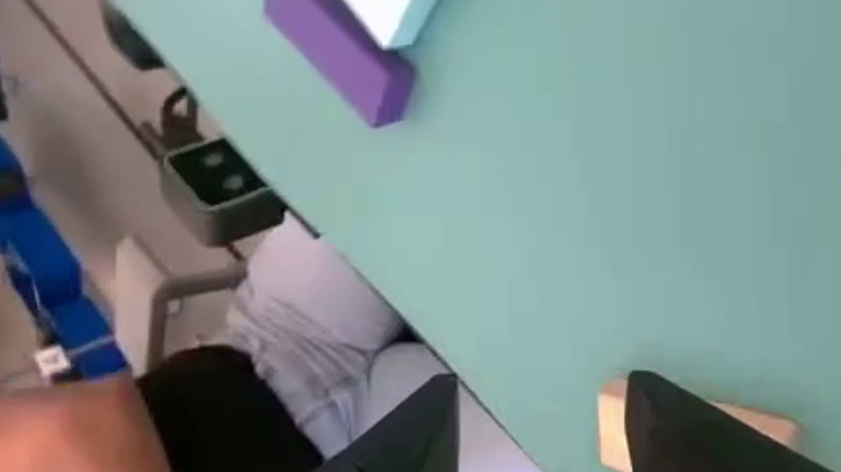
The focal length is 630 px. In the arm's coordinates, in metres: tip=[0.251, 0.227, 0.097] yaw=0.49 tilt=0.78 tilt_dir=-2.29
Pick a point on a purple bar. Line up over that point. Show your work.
Purple bar: pixel (369, 73)
Going straight down, the gripper lands at: (765, 207)
Gap right in the picture ≈ -0.144 m
Gap up in the picture ≈ 0.010 m
Picture right, in the arm's axes = (cos(yaw), sin(yaw)) = (cos(0.49), sin(0.49)) = (0.882, 0.471)
Picture up, in the arm's axes = (-sin(yaw), cos(yaw)) = (-0.471, 0.882)
Move = gap right × picture right + gap up × picture up = -0.144 × (0.882, 0.471) + 0.010 × (-0.471, 0.882) = (-0.132, -0.059) m
New position = tip + move = (0.251, 0.227) + (-0.132, -0.059) = (0.119, 0.168) m
Distance to move = √((-0.132)² + (-0.059)²) = 0.145 m
Already lined up (within 0.02 m)? 0.145 ≥ 0.02, so no
